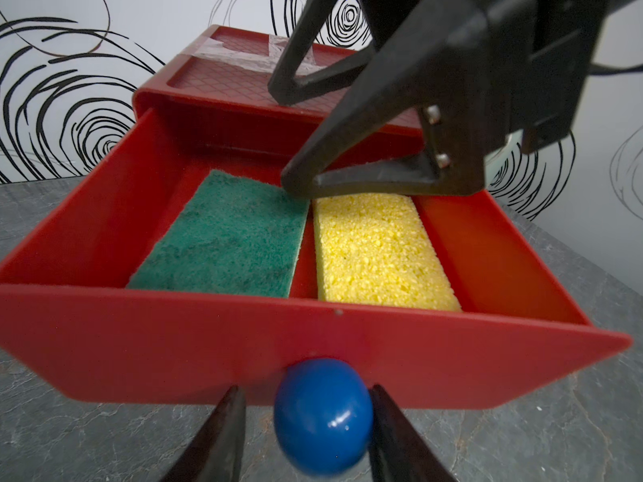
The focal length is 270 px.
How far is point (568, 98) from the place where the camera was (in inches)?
3.39

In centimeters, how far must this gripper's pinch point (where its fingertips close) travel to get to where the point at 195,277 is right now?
6.6

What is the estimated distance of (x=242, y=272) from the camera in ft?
0.412

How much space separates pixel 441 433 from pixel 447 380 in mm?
205

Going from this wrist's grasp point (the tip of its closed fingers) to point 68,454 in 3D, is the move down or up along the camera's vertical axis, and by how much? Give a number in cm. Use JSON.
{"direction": "down", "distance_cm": 10.1}

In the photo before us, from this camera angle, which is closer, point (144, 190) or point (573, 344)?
point (573, 344)

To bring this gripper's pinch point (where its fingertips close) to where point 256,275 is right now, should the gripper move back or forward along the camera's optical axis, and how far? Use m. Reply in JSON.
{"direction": "forward", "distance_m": 0.032}

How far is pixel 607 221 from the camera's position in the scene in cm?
54.0

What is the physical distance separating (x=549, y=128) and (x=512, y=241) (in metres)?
0.055

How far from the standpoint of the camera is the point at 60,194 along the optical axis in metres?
0.373

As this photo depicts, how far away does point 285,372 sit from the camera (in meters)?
0.094

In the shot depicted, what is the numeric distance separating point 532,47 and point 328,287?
0.323ft

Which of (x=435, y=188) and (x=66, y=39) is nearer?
(x=435, y=188)

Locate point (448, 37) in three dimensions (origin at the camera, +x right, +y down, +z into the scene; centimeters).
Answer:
(3.0, -4.5, 6.6)

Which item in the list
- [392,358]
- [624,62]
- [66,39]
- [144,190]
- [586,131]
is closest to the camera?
[392,358]

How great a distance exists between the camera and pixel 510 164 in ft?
2.151

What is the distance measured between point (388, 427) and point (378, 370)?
27mm

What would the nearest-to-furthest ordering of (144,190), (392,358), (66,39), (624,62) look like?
(392,358) < (144,190) < (66,39) < (624,62)

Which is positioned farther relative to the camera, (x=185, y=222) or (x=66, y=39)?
(x=66, y=39)

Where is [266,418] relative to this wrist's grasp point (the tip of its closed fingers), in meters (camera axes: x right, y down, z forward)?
(-0.044, 0.098, 0.144)

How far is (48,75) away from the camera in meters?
0.363

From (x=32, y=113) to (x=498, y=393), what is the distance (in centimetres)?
61.2

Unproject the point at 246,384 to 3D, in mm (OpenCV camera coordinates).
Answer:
(-28, 50, 98)

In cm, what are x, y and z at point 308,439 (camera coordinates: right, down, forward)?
(-0.4, 5.0, 7.2)

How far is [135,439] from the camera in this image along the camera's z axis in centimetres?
20.7

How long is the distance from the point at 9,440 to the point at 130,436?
8.5 centimetres

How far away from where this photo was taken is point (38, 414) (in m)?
0.203
